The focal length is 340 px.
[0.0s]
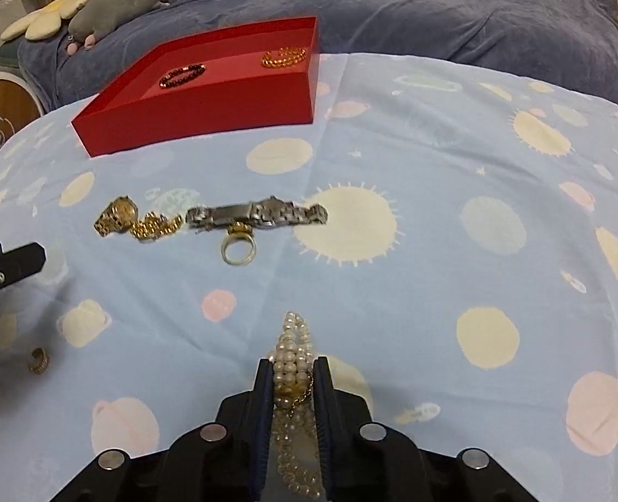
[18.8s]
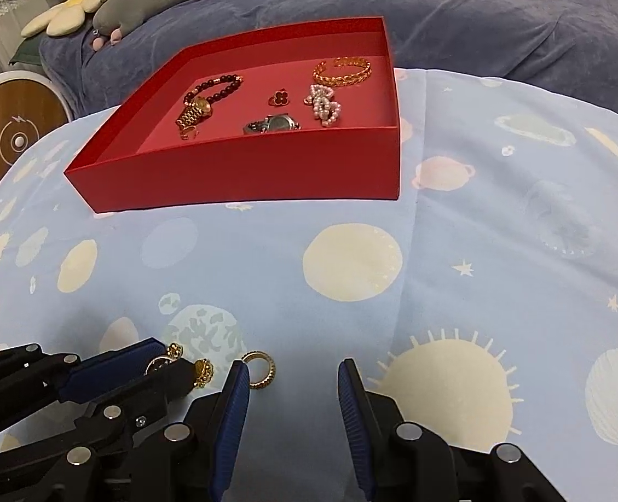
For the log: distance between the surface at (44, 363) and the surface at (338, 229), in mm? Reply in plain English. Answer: ~165 mm
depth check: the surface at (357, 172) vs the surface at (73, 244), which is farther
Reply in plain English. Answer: The surface at (73, 244) is more distant.
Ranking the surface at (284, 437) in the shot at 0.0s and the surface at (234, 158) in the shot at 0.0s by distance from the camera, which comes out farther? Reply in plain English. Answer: It would be the surface at (234, 158) in the shot at 0.0s.
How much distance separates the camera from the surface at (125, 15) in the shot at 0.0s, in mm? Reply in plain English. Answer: 876 mm.
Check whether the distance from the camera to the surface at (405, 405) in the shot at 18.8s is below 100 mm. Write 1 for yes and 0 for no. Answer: 0
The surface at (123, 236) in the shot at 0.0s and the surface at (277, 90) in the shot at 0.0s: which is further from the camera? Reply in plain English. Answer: The farther one is the surface at (277, 90) in the shot at 0.0s.
